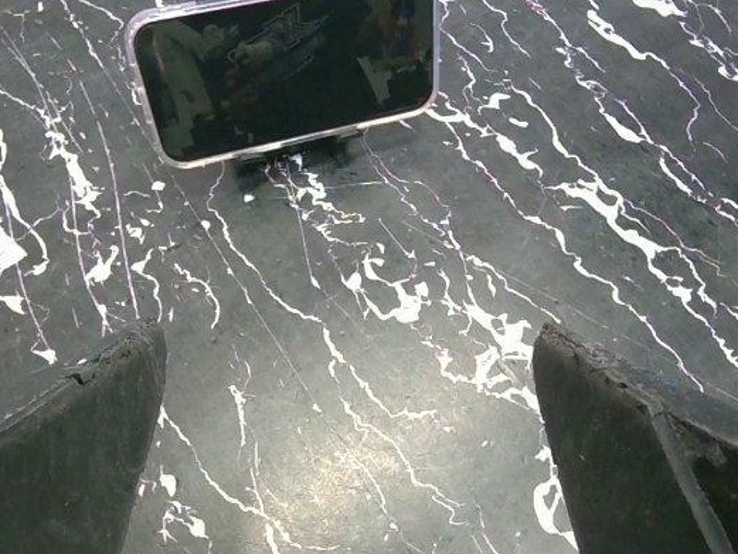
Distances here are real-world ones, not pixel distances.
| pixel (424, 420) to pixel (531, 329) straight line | 7.2 centimetres. |
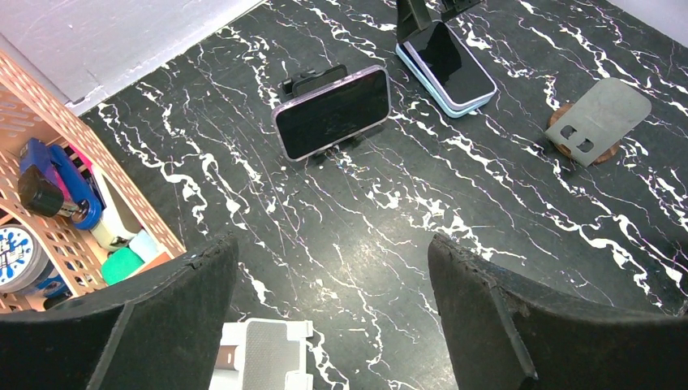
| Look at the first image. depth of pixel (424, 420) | 27.9 centimetres. |
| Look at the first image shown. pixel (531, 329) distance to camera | 30.4 centimetres. |
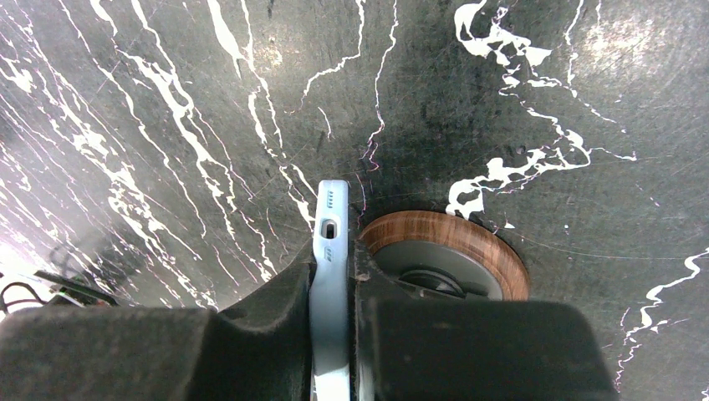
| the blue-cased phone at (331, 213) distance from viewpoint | 13.4 centimetres. |
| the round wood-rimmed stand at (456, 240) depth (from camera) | 16.8 centimetres. |
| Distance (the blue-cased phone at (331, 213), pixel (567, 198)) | 9.2 centimetres. |
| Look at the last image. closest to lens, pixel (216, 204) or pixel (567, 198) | Pixel (567, 198). |
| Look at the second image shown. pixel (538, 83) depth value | 51.5 centimetres. |
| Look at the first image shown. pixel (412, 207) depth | 33.2 centimetres. |
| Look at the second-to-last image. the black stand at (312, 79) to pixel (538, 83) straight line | 34.8 centimetres. |
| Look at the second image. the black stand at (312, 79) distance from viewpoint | 39.5 centimetres. |
